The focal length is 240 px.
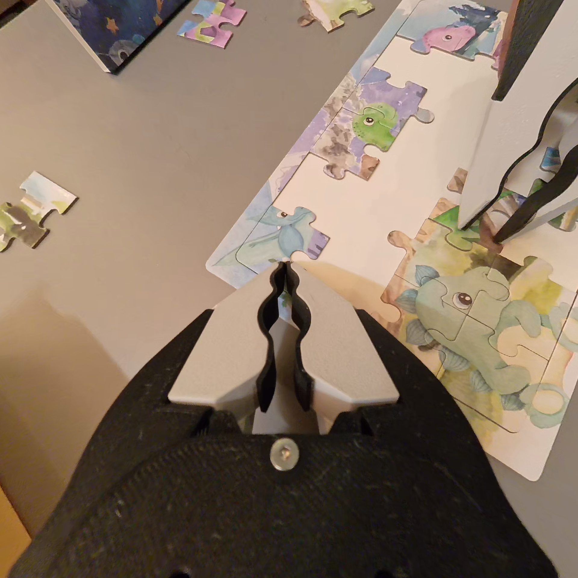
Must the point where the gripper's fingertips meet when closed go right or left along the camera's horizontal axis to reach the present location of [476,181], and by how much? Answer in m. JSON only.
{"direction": "right", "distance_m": 0.100}

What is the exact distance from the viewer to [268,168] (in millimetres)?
175

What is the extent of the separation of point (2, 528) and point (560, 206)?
0.319m

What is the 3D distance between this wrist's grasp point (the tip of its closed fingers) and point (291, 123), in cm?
11.5

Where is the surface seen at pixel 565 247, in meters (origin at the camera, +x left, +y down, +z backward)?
(-0.170, -0.026, -0.149)

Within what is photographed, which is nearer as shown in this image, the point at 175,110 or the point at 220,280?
the point at 220,280

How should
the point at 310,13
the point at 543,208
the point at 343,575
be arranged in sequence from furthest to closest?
the point at 310,13, the point at 543,208, the point at 343,575

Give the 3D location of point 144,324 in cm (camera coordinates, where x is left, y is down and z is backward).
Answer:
(9.1, 2.2, -15.3)

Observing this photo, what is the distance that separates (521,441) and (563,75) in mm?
167

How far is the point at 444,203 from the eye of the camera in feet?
0.527

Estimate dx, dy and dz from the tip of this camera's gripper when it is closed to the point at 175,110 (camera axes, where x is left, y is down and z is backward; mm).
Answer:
(90, -126, -39)

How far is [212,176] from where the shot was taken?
6.93 inches

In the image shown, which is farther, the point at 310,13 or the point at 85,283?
the point at 310,13

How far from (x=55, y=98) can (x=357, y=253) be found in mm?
277

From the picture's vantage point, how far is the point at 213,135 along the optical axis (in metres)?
0.184

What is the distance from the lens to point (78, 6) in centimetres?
17.2

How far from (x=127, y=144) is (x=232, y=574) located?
0.244 metres

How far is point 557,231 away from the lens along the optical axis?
15.2 centimetres

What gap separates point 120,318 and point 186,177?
10.8 centimetres

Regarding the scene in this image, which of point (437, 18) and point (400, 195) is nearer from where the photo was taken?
point (400, 195)

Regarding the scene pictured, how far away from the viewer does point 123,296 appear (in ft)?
0.518

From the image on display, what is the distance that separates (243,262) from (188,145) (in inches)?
4.12

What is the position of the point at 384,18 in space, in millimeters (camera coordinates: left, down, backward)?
(-80, -225, -202)

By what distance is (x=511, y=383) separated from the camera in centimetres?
13.4

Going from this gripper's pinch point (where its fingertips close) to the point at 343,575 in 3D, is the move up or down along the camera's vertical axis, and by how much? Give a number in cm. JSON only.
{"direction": "down", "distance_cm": 5.8}

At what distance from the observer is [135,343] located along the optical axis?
15.0cm

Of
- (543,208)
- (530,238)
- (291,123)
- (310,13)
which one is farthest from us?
(310,13)
